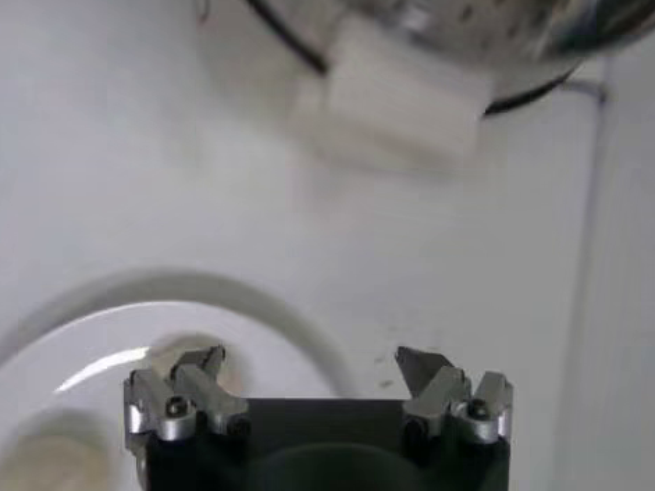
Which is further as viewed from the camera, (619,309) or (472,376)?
(619,309)

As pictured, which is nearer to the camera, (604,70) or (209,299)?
(209,299)

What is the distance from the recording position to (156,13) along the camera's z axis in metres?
0.37

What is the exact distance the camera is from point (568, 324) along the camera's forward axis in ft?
1.46

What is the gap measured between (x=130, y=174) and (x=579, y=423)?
1.497 ft

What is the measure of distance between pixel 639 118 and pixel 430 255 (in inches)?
10.93

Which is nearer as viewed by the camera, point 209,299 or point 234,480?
point 234,480

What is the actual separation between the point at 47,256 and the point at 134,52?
0.581 ft

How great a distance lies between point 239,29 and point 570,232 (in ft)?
1.18

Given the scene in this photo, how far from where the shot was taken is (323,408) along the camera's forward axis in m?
0.16

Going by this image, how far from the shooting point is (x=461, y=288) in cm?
41.9

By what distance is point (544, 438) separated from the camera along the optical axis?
1.402ft

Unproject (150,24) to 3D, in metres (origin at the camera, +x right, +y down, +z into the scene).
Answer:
(-0.146, -0.183, 0.364)

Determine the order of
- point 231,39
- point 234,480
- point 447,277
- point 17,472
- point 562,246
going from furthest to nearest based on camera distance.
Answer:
point 562,246 > point 447,277 > point 231,39 > point 17,472 > point 234,480

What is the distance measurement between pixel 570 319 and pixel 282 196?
296 mm

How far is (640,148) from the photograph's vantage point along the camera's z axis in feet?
1.60

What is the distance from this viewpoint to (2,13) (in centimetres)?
33.3

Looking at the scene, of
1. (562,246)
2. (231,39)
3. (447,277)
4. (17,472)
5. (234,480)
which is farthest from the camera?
(562,246)

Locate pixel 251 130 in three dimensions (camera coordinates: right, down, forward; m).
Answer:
(-0.065, -0.097, 0.379)

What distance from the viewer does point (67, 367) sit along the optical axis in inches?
12.25

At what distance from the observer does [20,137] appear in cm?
32.8

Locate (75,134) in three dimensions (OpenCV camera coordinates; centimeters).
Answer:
(-19.7, -8.7, 34.0)

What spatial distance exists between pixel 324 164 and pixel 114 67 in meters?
0.19
